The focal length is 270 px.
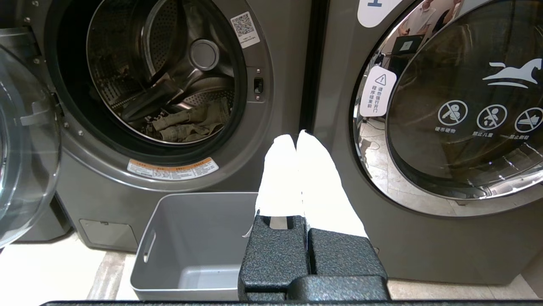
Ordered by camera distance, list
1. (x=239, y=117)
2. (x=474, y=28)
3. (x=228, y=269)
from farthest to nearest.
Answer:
(x=228, y=269) > (x=239, y=117) > (x=474, y=28)

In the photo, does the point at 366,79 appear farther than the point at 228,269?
No

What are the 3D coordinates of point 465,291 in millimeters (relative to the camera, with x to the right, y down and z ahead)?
(603, 421, 841)

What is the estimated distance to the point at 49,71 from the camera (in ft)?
1.856

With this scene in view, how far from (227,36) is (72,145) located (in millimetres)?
459

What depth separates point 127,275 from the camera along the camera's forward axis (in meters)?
0.835

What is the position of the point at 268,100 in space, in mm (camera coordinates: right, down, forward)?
(-6, -117, 584)

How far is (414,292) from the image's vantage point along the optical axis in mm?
827

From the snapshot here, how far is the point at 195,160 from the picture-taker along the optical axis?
2.259 ft

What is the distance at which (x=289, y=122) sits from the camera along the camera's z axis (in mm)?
629

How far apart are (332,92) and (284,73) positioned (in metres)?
0.105

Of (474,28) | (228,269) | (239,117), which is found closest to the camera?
(474,28)

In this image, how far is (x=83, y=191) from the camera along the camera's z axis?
743 millimetres

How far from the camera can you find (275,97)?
1.914ft

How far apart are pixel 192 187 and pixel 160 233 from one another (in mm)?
135

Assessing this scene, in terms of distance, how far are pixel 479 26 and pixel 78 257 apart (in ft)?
3.941

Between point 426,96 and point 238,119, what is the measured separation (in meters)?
0.392

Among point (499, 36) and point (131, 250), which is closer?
point (499, 36)

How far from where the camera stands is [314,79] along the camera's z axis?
583 millimetres

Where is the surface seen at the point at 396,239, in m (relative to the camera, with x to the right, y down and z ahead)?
(0.344, 0.230, 0.747)

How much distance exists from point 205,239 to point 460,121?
2.299 feet

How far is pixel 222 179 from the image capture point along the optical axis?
68.8 centimetres
